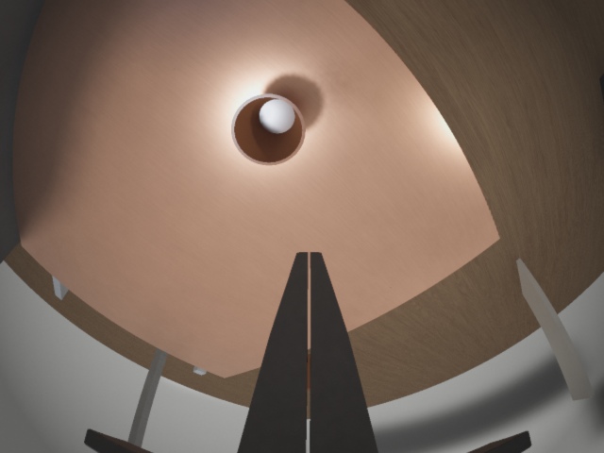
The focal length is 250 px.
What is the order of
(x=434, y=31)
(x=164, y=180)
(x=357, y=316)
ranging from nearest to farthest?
(x=164, y=180) → (x=357, y=316) → (x=434, y=31)

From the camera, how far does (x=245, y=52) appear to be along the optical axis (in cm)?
22.1

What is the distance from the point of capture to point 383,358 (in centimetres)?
225.8

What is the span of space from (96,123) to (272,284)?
16.11 inches

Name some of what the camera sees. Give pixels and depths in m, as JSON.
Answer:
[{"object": "cup", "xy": [268, 129], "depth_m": 0.274}]

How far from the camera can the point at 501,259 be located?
1403 millimetres

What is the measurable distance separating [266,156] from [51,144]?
1.430 ft

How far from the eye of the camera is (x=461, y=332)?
2.024 meters

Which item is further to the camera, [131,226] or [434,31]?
[434,31]

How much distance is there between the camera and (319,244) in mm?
380

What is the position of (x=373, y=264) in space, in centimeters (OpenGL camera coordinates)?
(12.2, -6.5, -40.4)

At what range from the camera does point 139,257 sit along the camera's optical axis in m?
0.414

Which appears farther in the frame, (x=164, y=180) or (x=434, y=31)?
(x=434, y=31)

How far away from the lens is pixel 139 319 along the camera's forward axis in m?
0.569

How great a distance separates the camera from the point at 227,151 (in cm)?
29.4

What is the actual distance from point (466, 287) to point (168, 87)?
207.4 cm

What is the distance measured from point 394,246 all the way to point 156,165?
386 millimetres

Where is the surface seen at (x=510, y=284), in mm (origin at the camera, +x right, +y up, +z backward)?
(1850, -516, -1590)
